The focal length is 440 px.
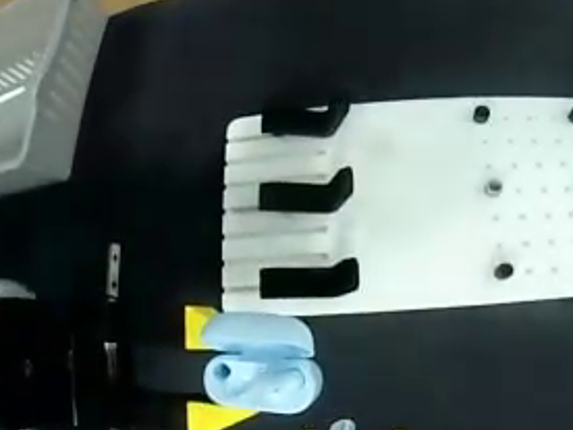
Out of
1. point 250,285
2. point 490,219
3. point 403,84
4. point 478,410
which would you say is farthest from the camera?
point 403,84

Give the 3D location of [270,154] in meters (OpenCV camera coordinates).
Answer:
(-0.013, -0.047, 0.339)

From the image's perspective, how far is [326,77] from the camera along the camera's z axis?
13.99 inches

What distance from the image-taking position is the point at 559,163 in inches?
11.08

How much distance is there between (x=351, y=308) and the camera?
0.958 feet

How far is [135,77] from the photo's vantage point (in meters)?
0.414

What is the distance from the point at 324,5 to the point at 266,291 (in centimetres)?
27.1

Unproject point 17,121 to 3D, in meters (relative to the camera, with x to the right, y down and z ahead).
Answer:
(-0.338, -0.126, 0.466)

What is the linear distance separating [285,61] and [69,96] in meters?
0.221

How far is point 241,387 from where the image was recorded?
178 mm

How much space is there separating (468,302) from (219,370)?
0.176 meters

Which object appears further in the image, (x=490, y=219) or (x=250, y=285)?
(x=250, y=285)

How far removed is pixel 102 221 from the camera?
1.223 feet

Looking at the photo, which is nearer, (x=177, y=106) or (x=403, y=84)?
(x=403, y=84)

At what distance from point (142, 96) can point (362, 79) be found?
20.8 centimetres

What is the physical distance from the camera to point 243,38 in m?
0.393

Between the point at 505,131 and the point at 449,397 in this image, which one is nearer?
the point at 449,397

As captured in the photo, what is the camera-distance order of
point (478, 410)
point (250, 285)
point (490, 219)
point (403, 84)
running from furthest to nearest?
point (403, 84), point (250, 285), point (490, 219), point (478, 410)

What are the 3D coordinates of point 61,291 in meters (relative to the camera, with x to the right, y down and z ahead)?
(-0.211, 0.062, 0.366)

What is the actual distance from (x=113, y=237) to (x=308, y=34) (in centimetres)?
24.5

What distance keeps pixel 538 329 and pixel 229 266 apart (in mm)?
226

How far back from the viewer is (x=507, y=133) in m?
0.298

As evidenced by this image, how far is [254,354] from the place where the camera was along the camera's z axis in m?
0.179
